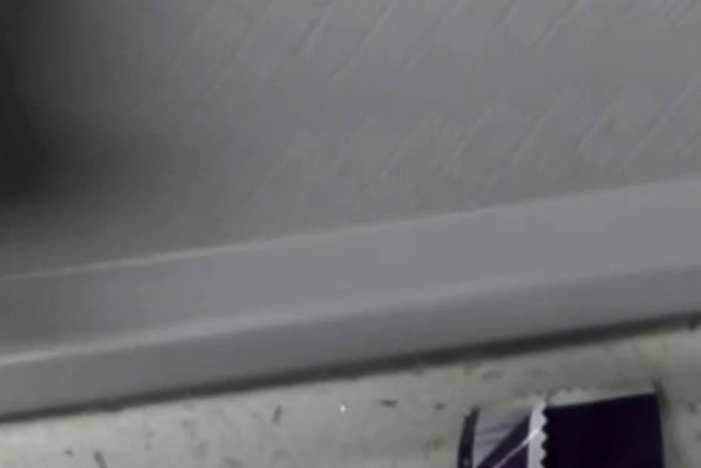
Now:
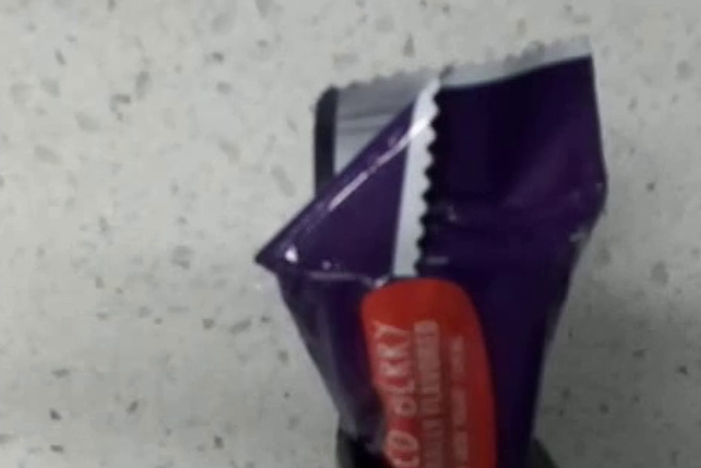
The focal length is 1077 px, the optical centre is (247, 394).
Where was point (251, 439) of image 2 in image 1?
out of view
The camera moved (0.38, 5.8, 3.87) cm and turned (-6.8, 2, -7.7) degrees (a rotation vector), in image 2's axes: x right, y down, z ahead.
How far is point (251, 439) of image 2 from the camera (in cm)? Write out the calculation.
Match in image 1: out of view, so can't triangulate
Depth ≈ 21.0 cm
